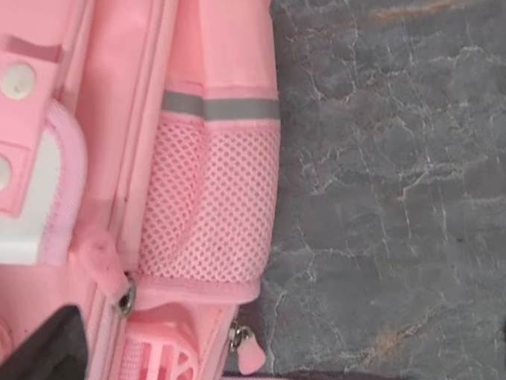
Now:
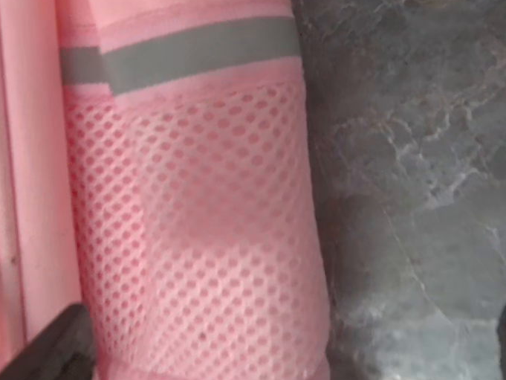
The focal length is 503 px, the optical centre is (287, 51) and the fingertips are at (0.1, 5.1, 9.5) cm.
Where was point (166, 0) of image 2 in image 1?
[245, 82]
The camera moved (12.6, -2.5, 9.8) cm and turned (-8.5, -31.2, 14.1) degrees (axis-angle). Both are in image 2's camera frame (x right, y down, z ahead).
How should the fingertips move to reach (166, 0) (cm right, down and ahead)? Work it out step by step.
Same point in image 1: (245, 82)
Lens distortion: small
With the camera's turn undone = (245, 82) rotated by (8.5, 31.2, -14.1) degrees = (535, -21)
Parallax in x = 535 - 166 = 369 px
Pixels from centre = 535 - 287 = 248 px
Depth = (focal length * move right - pixels from centre * move ahead) / parallax = (503 * 12.6 - 248 * 9.8) / 369 = (6337.8 - 2430.4) / 369 = 3907.4 / 369 = 10.6 cm
Right of the camera = (x - centre x) * depth / focal length = (166 - 287) * 10.6 / 503 = -2.5 cm
Down from the camera = (y - centre y) * depth / focal length = (0 - 51) * 10.6 / 503 = -1.1 cm
From the fingertips = (right, down, depth) - fingertips = (-2.5, -1.1, 10.6) - (0.1, 5.1, 9.5) = (-2.6, -6.2, 1.1) cm
Between the fingers? no
